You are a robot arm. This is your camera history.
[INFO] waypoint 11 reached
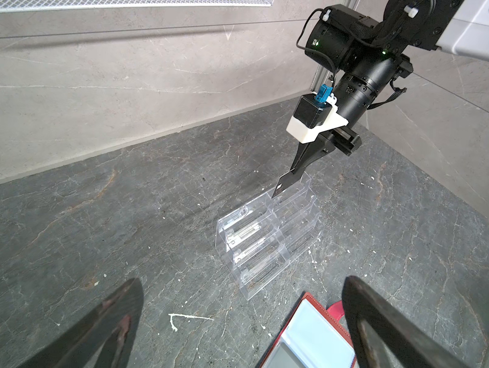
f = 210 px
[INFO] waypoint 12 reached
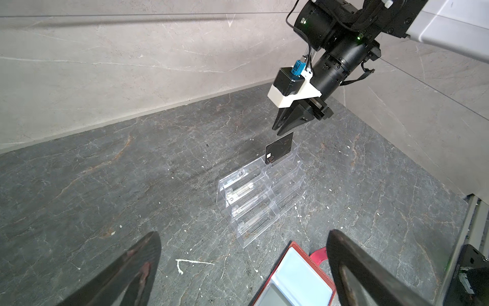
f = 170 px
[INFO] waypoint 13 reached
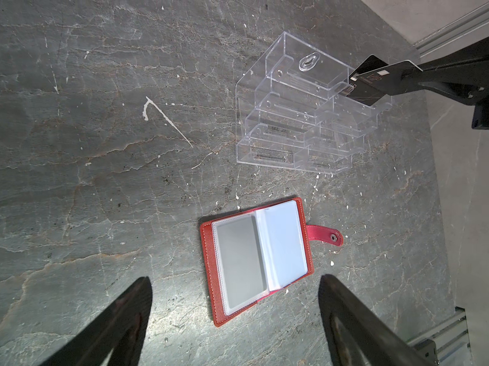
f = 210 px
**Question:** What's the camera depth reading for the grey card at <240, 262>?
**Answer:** 242 mm

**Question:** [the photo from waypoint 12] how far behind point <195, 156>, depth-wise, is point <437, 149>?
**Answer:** 136 mm

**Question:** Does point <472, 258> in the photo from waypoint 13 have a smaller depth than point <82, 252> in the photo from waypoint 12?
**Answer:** no

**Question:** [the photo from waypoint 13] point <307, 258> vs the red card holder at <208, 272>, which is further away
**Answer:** point <307, 258>

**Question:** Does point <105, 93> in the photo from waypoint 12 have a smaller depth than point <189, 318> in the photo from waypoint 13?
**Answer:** no

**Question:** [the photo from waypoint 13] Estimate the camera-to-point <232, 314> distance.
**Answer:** 231 mm

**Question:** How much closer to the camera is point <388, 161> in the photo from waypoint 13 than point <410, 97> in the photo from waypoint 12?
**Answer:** 121 mm

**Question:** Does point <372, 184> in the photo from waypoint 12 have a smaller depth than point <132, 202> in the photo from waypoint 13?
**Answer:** no

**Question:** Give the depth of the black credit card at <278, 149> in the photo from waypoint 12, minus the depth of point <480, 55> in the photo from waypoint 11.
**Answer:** 171 mm

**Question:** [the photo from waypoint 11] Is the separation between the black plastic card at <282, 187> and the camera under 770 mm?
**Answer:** yes

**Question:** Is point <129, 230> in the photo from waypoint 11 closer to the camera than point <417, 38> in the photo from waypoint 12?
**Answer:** no

